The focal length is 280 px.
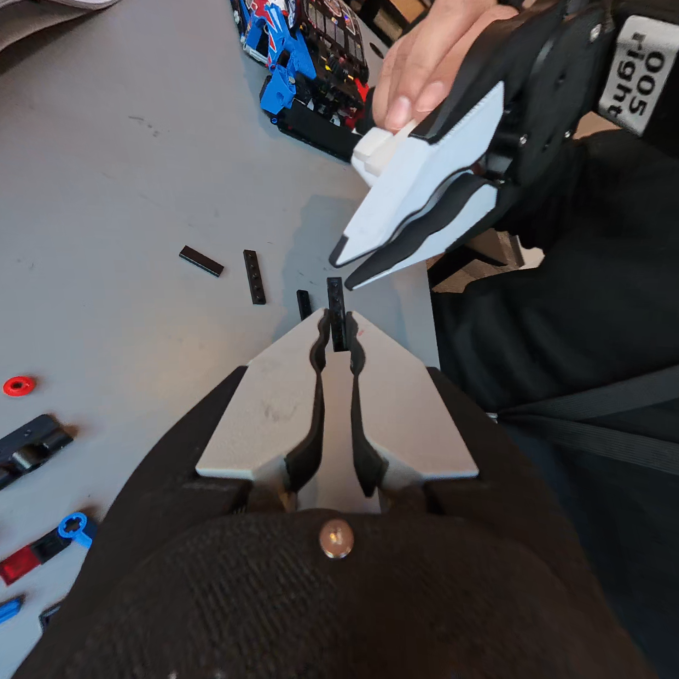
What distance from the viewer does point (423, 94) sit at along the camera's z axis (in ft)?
0.449

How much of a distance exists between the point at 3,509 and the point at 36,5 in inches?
10.66

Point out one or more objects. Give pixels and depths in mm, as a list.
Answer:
- narrow black plate (336, 301): 151 mm
- grey table (121, 191): 164 mm
- black tile (201, 261): 171 mm

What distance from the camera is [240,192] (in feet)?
0.704

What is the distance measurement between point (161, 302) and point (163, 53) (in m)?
0.220

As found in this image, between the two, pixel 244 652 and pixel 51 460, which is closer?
pixel 244 652

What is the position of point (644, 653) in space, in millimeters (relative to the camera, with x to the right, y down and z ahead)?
(163, 168, 152)

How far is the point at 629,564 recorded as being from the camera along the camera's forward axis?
0.160m

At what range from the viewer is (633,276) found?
0.203m

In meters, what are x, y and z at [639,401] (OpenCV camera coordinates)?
(0.182, 0.038, 0.173)

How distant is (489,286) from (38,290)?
0.350 m

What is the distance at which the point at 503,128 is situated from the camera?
0.146 meters

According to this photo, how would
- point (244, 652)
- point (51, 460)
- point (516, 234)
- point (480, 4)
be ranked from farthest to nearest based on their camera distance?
1. point (516, 234)
2. point (480, 4)
3. point (51, 460)
4. point (244, 652)

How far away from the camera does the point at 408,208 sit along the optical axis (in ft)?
0.439

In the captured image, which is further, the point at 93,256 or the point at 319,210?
the point at 319,210

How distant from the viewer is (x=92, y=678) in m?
0.037

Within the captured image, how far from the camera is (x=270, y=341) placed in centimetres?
18.1

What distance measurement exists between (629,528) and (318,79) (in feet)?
1.288
